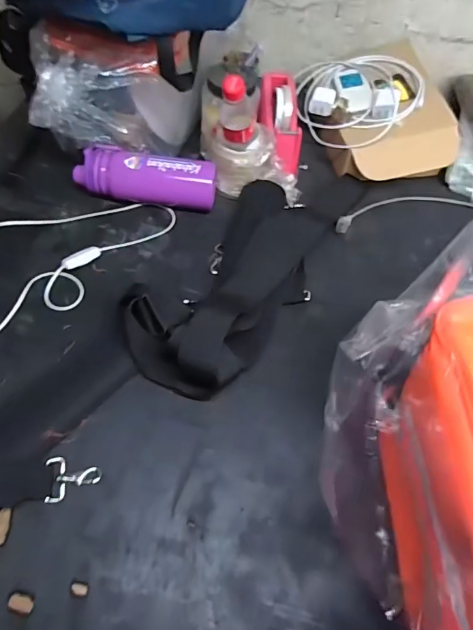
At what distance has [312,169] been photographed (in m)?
0.827

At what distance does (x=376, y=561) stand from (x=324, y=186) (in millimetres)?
619

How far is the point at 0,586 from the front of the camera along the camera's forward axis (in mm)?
424

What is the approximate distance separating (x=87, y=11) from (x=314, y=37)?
23.08 inches

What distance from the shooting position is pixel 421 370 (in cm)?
39.8

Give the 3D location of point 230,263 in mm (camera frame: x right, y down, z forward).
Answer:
(-9, -81, 657)

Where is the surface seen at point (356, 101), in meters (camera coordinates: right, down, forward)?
(0.221, -0.394, 0.785)

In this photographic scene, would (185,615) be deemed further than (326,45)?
No

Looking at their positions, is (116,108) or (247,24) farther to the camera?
(247,24)

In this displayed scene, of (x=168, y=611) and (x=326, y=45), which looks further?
(x=326, y=45)

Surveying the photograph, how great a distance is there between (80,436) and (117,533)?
12.2 centimetres

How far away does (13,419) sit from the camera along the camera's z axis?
0.508 metres

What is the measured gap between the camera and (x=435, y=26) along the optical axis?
884mm

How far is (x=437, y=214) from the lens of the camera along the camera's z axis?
78.3cm

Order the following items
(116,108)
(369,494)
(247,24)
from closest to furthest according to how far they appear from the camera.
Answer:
(369,494) < (116,108) < (247,24)

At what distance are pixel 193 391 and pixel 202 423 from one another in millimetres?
42

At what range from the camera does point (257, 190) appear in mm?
731

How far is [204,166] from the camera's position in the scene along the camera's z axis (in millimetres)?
687

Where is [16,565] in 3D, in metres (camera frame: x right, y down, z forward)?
(-0.231, 0.263, 0.435)

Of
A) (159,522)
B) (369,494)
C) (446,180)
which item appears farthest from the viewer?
(446,180)

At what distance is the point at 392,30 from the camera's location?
0.904 meters

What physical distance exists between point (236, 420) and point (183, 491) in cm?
10.7

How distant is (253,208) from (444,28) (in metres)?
0.602
